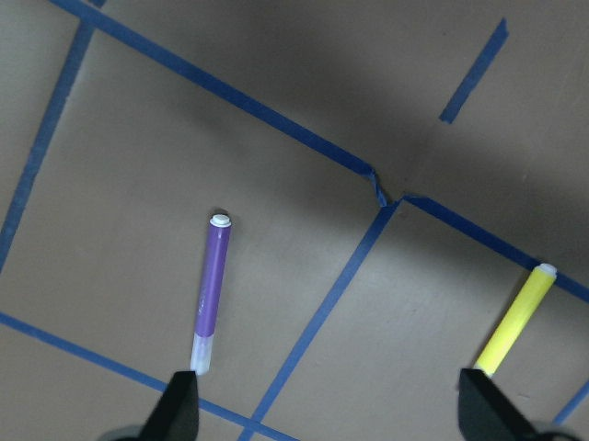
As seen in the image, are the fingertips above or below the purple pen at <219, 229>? below
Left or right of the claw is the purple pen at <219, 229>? left
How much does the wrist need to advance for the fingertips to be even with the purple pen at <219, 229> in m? 0.151 meters
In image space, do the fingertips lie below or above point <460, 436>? above
